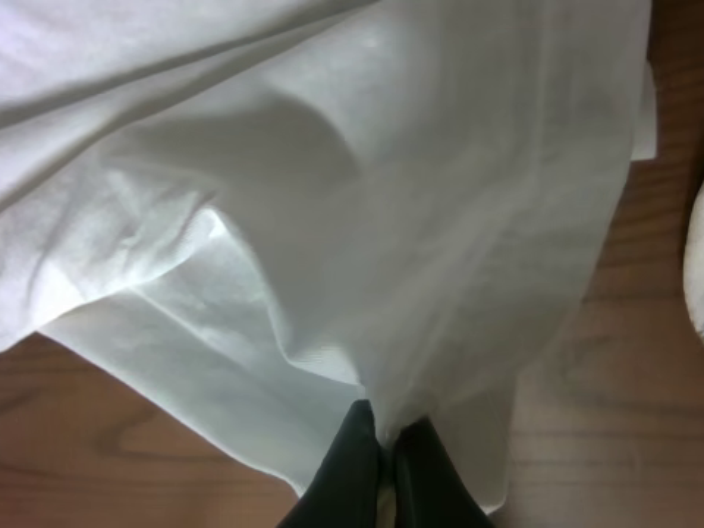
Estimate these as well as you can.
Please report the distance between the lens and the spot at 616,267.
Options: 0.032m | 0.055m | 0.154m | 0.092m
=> 0.154m
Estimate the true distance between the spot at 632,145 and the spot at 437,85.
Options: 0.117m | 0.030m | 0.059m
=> 0.059m
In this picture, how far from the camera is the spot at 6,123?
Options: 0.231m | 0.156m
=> 0.156m
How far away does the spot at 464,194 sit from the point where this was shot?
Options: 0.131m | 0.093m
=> 0.131m
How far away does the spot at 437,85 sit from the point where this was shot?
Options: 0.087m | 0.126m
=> 0.126m
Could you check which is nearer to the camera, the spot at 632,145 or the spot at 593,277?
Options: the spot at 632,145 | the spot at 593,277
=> the spot at 632,145
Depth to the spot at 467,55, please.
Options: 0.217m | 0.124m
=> 0.124m
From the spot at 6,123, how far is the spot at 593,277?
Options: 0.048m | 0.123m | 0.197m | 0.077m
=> 0.197m
